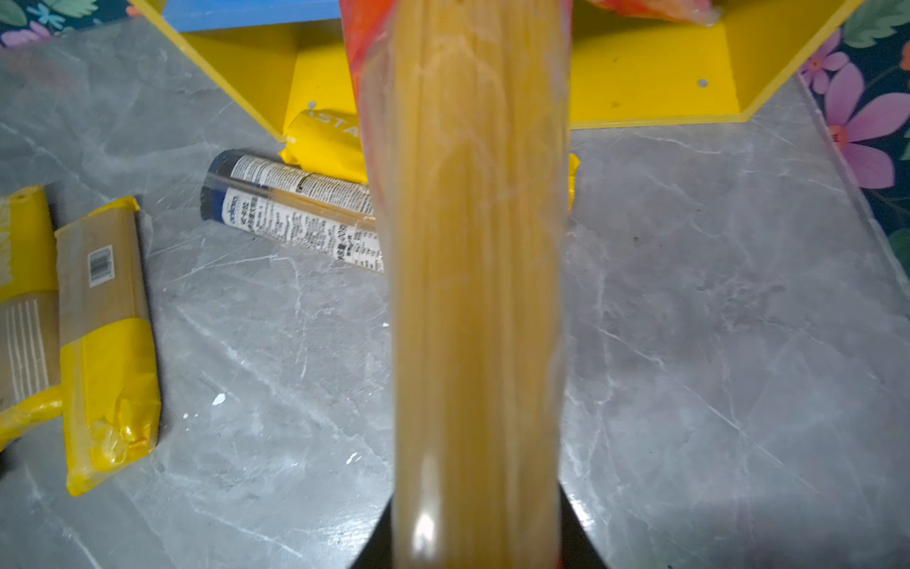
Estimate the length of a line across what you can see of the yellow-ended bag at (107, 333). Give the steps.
Actual span ≈ 25.9 cm
Endpoints: (100, 208), (115, 471)
Span in pixels = √((115 - 100)² + (471 - 208)²) = 263 px
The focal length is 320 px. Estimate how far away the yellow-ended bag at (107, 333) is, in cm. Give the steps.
Depth = focal length · actual span / span in pixels = 320 · 25.9 / 263 = 31.5 cm
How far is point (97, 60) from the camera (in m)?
0.45
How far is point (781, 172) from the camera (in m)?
0.31
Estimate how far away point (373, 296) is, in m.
0.32
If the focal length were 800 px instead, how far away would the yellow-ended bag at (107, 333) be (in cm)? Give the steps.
Depth = focal length · actual span / span in pixels = 800 · 25.9 / 263 = 78.8 cm
